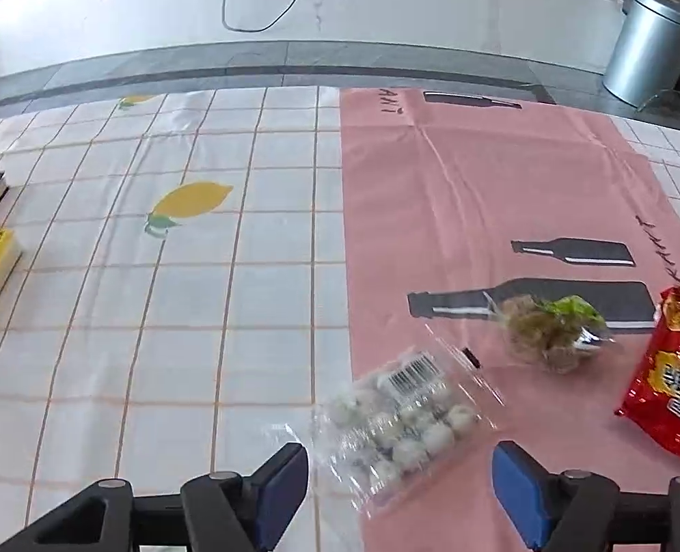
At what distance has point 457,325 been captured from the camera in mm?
292

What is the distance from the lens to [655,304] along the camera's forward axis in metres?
0.311

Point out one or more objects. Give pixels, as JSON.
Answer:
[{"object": "clear pack", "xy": [398, 421]}]

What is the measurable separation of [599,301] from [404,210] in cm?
14.9

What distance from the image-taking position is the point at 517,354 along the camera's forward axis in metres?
0.278

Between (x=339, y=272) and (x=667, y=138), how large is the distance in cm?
44.5

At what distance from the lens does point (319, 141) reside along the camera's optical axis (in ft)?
1.336

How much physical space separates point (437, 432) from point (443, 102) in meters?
0.347

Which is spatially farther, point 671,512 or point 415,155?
point 415,155

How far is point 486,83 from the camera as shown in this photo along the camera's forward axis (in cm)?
144.3

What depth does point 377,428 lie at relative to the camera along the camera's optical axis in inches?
9.28

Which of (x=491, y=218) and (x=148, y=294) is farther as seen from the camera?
(x=491, y=218)

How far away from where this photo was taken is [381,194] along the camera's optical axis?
0.369 m

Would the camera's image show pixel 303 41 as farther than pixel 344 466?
Yes

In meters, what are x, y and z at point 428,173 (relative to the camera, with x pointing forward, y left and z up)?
(0.389, -0.067, 0.081)

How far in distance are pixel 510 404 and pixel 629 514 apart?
0.188 metres

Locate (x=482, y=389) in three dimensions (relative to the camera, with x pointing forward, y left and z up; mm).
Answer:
(262, -76, -61)

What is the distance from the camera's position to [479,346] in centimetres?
28.2
